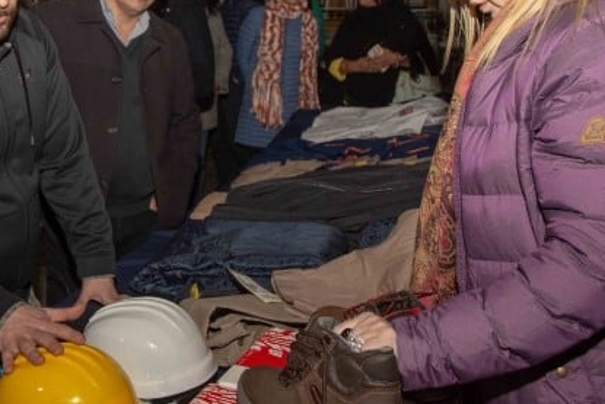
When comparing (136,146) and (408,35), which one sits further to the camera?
(408,35)

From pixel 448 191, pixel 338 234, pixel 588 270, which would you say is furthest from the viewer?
pixel 338 234

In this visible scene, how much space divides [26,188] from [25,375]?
0.71 m

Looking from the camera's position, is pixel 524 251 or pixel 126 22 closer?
pixel 524 251

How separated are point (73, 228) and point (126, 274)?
0.48m

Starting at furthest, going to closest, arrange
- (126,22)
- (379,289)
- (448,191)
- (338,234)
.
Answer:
(126,22) > (338,234) > (379,289) > (448,191)

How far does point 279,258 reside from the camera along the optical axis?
249 centimetres

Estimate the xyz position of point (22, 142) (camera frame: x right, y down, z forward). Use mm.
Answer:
(-682, -146, 2135)

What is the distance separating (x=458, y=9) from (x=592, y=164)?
1.88 feet

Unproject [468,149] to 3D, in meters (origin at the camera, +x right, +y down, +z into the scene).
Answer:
(0.25, -0.08, 1.33)

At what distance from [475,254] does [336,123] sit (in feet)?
10.4

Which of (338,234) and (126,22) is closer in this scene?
(338,234)

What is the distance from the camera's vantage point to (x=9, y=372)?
1.61 meters

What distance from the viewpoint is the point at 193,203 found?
16.5ft

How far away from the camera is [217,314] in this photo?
2162 millimetres

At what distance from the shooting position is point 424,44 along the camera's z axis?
6.21m

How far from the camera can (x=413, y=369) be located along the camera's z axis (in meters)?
1.32

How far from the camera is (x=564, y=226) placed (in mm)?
1202

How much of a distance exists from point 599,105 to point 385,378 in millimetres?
511

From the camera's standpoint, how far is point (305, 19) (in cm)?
560

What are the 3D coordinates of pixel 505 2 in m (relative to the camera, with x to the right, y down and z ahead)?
(0.32, -0.32, 1.38)

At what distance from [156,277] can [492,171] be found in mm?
1428

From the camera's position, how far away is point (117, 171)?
3.27 m
